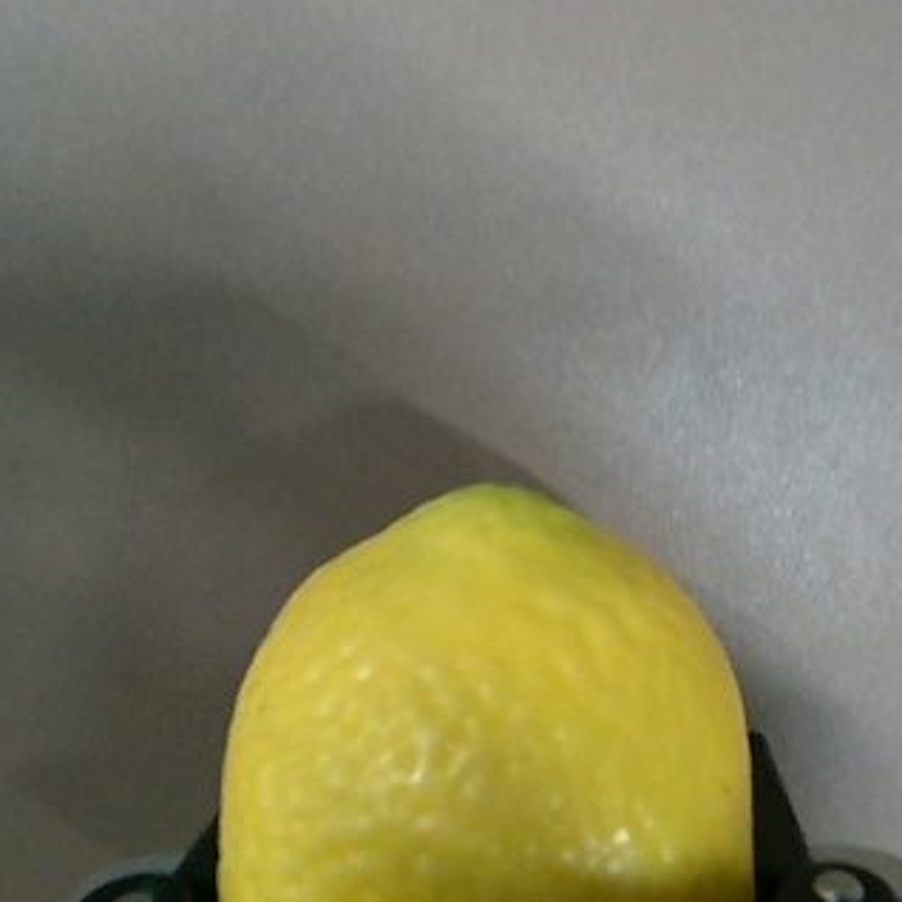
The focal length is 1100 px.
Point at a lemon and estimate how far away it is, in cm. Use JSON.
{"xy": [486, 843], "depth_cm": 10.6}
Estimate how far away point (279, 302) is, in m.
0.156
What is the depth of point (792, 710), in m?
0.163
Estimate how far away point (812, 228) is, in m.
0.160
